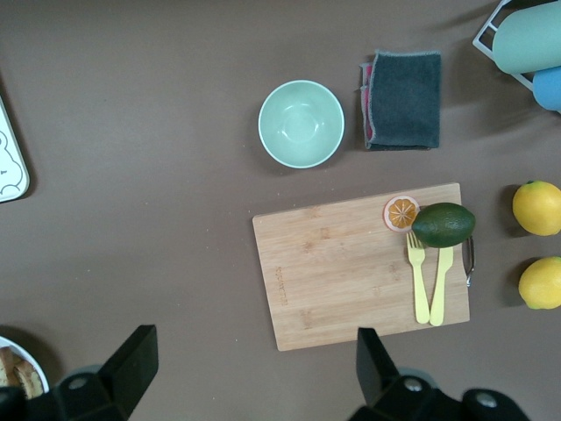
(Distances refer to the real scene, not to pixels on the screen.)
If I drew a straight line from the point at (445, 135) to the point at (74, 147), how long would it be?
58.6 cm.
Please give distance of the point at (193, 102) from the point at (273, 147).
14.9 cm.
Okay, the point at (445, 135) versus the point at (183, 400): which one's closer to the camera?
The point at (445, 135).
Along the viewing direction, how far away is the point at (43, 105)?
52.6 cm.
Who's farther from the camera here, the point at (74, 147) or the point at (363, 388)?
The point at (74, 147).
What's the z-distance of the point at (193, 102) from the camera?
52.2 cm.
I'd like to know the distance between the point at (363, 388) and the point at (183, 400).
59.0 cm.
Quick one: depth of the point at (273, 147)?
49.5 cm.
